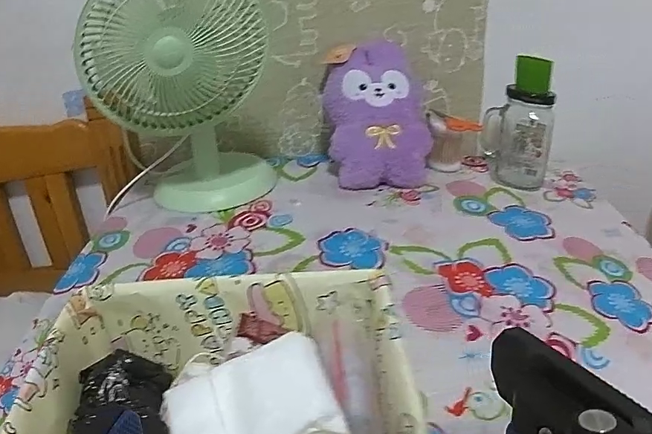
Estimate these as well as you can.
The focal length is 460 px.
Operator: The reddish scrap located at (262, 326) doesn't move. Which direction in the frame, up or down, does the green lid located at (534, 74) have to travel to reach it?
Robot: Down
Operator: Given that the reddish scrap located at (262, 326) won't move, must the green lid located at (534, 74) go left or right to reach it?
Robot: Left
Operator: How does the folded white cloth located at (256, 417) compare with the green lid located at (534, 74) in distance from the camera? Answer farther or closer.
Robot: Closer
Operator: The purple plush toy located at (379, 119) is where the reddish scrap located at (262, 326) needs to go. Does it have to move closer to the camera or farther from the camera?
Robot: Farther
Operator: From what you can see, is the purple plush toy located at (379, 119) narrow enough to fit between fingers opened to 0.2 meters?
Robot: Yes
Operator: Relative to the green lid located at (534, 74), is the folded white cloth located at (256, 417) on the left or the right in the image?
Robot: Left
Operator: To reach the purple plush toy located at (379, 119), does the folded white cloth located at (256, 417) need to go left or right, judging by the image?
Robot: Right
